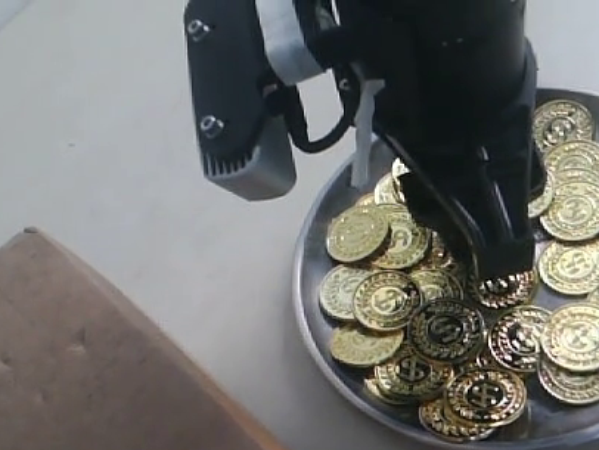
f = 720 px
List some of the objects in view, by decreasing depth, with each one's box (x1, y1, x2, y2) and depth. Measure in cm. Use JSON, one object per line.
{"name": "gold coin", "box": [533, 100, 595, 153], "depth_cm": 37.3}
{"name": "gold coin", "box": [326, 207, 389, 263], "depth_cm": 36.0}
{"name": "gold coin", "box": [353, 271, 422, 332], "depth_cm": 33.8}
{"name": "gold coin", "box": [330, 326, 403, 367], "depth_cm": 32.8}
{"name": "gold coin", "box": [407, 300, 485, 363], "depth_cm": 32.6}
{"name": "gold coin", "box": [488, 305, 550, 373], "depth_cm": 31.7}
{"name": "gold coin", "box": [373, 348, 453, 401], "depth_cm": 31.5}
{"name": "gold coin", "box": [446, 369, 527, 428], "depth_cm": 30.0}
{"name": "gold coin", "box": [419, 398, 496, 443], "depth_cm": 29.9}

